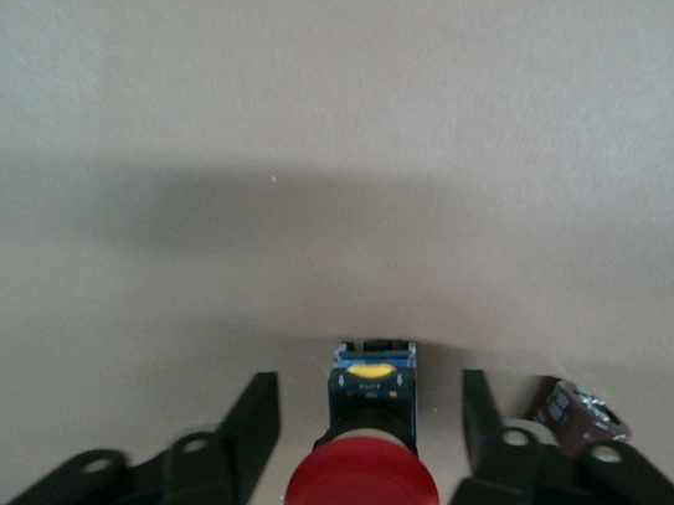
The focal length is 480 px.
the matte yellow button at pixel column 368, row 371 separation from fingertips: 0.6 inches.
